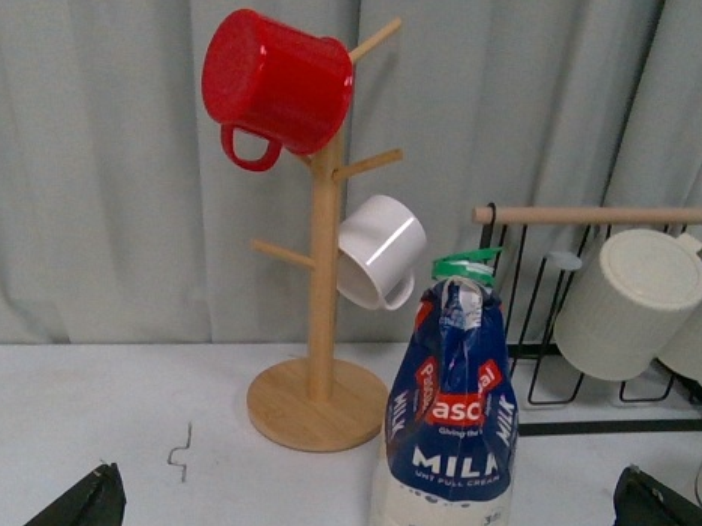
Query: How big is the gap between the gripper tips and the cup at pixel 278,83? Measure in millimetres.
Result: approx. 298mm
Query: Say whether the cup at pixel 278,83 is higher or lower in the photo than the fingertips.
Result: higher
